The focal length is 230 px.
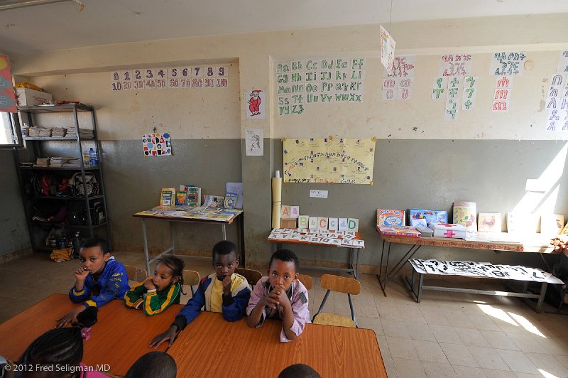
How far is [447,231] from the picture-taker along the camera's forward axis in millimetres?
2488

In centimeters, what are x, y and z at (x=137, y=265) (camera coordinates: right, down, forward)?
(-209, 109, 332)

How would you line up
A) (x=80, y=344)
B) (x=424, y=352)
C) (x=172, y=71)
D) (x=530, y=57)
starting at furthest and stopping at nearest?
1. (x=172, y=71)
2. (x=530, y=57)
3. (x=424, y=352)
4. (x=80, y=344)

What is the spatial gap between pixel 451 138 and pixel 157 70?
383 centimetres

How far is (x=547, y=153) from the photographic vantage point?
2.55 metres

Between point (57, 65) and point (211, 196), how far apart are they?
2791 mm

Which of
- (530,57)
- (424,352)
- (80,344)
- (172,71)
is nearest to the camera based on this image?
(80,344)

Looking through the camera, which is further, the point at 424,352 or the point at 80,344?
the point at 424,352

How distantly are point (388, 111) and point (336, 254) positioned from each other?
1.93m

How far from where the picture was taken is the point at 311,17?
2.39 m

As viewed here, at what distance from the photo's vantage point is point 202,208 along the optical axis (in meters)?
3.24

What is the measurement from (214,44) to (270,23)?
753 millimetres

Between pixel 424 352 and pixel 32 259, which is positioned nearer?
pixel 424 352

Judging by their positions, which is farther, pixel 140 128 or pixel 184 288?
pixel 140 128

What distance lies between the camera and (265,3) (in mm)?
2170

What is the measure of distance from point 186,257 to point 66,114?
283 cm

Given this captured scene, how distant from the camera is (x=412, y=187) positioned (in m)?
2.86

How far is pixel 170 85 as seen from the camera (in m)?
3.18

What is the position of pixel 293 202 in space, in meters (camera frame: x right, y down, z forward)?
(0.13, 0.18, 3.13)

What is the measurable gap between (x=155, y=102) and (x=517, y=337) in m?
4.78

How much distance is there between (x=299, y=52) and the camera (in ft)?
8.73

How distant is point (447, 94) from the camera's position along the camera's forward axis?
2611 mm

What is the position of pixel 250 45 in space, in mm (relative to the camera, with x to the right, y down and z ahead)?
(-387, -1679, 2725)
